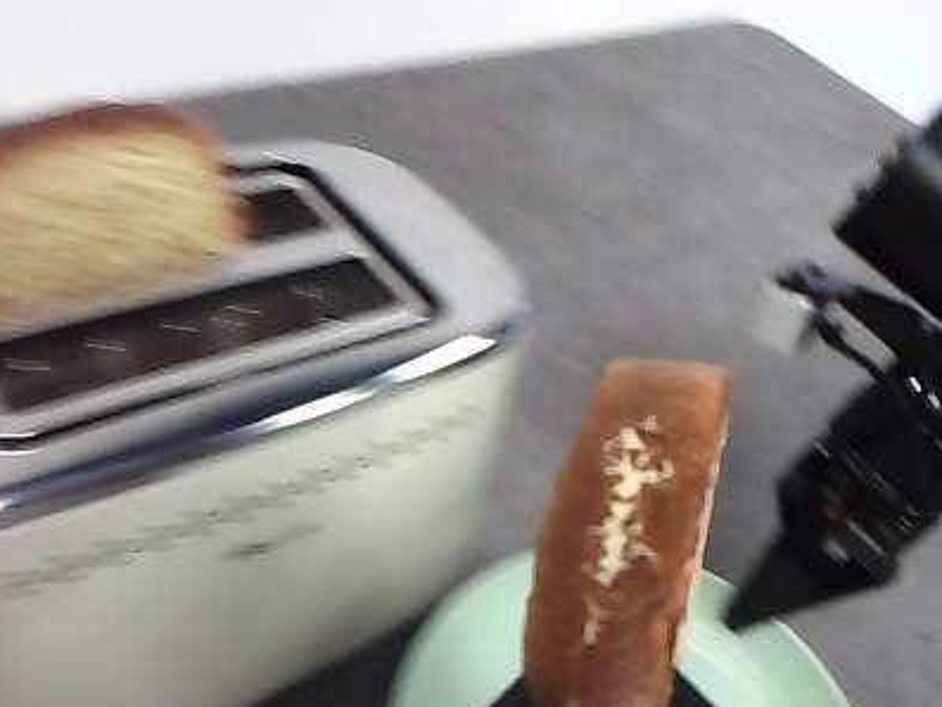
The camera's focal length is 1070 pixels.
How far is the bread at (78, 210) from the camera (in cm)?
34.0
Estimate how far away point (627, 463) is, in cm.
10.8
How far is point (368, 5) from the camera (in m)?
0.884
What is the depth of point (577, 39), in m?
1.048
